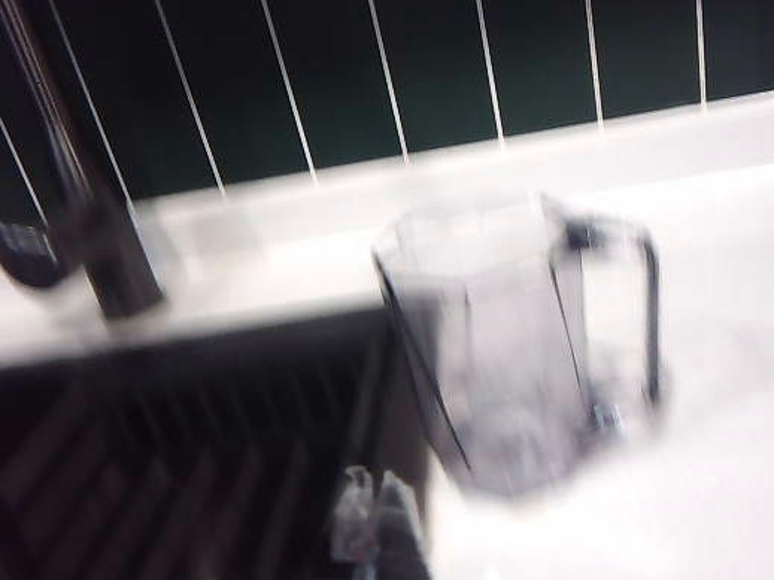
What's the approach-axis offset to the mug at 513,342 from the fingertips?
Around 13.9cm
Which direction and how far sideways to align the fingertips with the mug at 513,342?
Right by 3.5cm
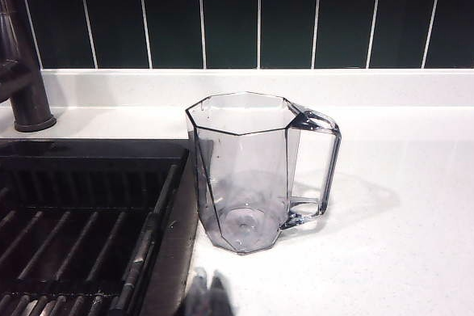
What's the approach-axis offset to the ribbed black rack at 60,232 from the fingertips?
Around 21.4cm
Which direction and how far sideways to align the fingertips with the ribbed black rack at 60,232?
Left by 18.6cm
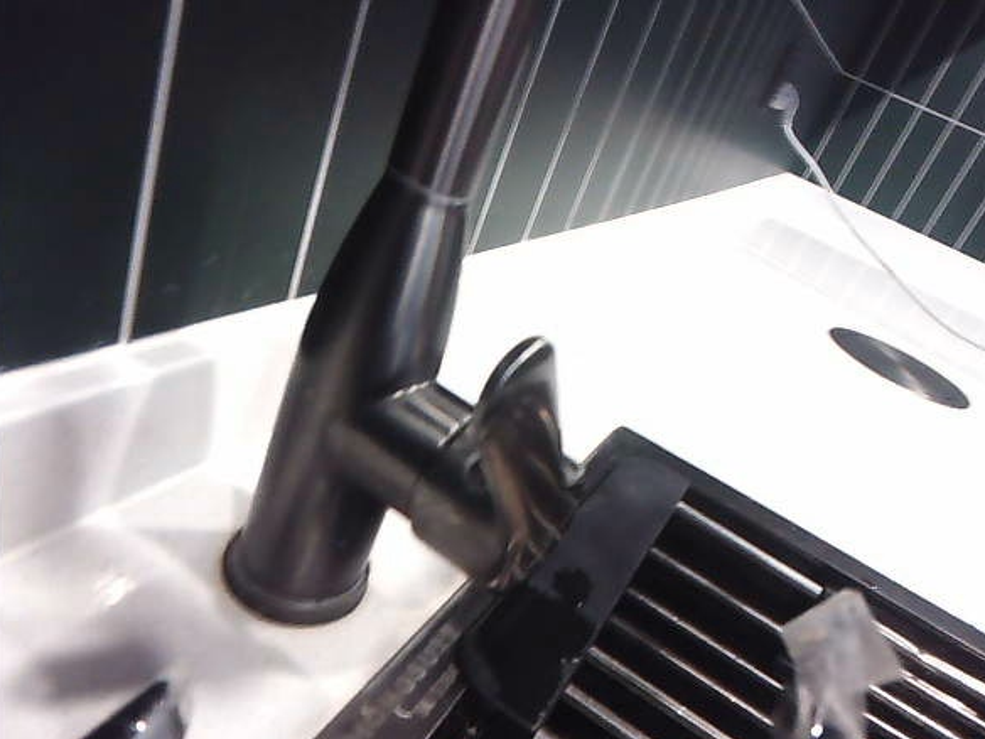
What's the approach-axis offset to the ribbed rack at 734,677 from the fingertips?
Around 22.5cm
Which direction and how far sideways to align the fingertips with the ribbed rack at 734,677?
Right by 10.8cm
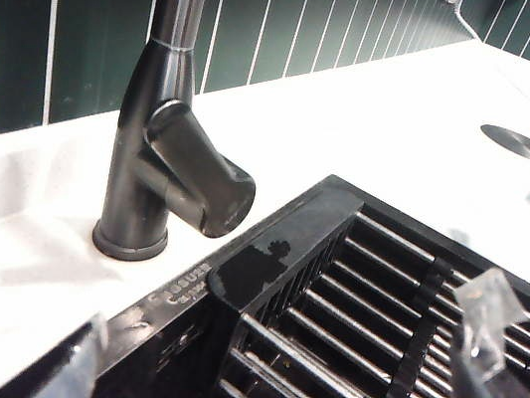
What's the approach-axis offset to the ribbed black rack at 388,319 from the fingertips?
Around 23.3cm
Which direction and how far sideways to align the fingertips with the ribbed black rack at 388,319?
Right by 7.4cm
